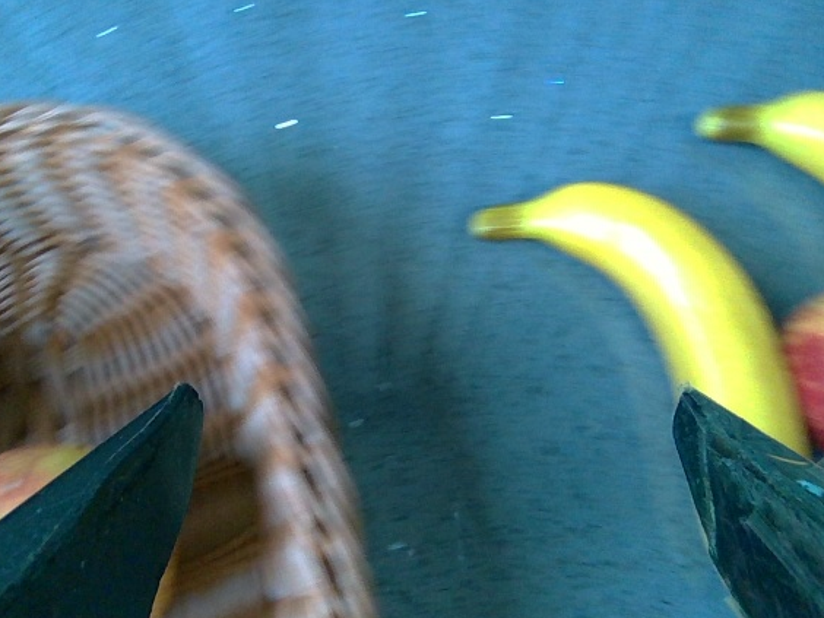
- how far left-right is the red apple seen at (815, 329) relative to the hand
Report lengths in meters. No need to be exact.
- Something like 0.16 meters to the right.
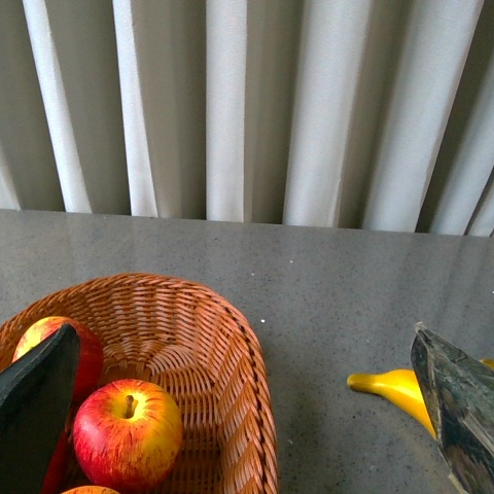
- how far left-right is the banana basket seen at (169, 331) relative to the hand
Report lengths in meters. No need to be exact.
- Something like 0.04 meters to the left.
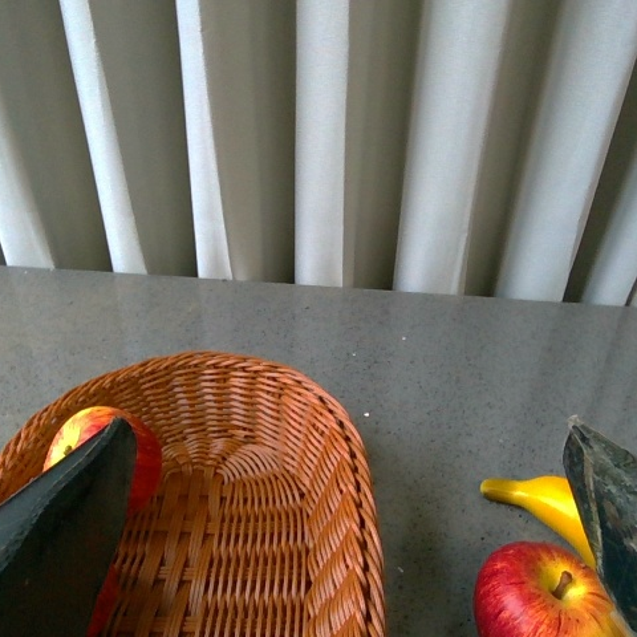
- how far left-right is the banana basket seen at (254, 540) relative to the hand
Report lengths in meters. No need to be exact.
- Something like 0.04 meters to the left.
